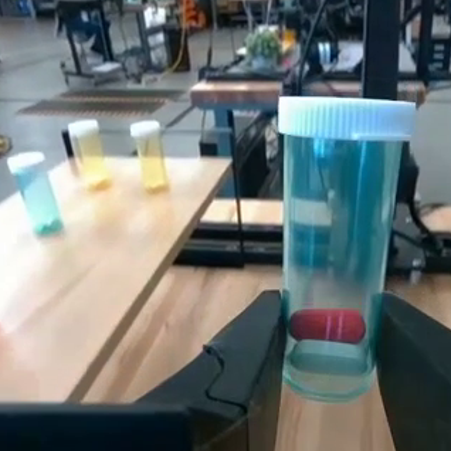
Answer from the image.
**Question:** What depth does the camera see the white cap near (346, 118) at?
**Answer:** 8.3 centimetres

**Question:** The white cap near (346, 118) — real length?
**Answer:** 2.7 centimetres

